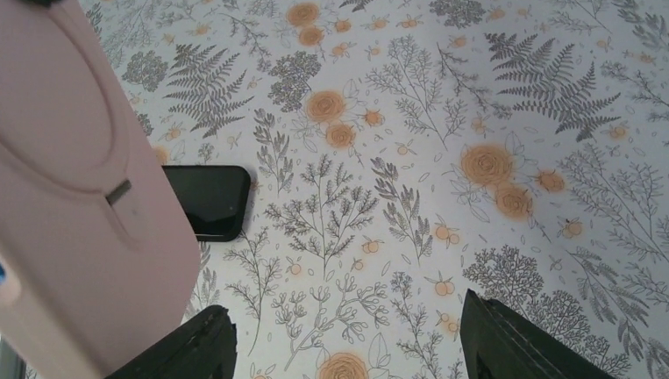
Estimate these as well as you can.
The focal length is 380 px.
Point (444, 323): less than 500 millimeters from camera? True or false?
True
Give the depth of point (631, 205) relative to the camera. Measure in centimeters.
I'd say 30.2 centimeters.
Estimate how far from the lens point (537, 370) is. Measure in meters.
The depth is 0.063 meters.
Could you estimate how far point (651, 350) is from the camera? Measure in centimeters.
25.9 centimeters from the camera.
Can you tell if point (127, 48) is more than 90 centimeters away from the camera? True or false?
False
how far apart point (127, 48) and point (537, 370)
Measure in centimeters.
~56.4 centimeters
